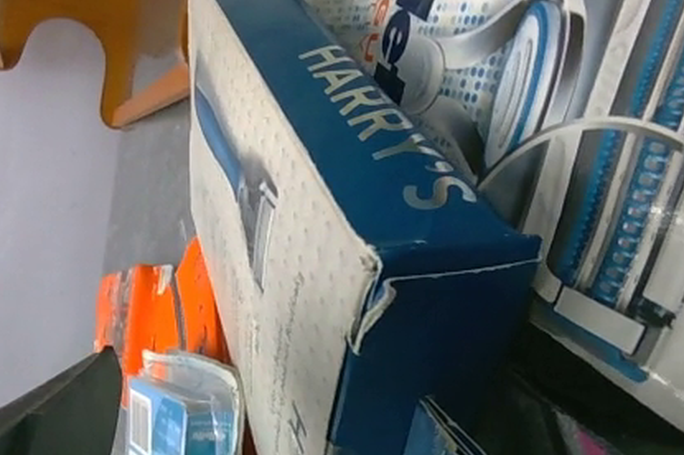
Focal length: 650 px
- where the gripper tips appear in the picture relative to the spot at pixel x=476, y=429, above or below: above
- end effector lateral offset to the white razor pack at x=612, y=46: 5.5 centimeters to the right
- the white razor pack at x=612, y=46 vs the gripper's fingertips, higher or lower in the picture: higher
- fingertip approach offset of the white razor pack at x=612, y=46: 2.0 centimeters
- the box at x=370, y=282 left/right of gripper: right
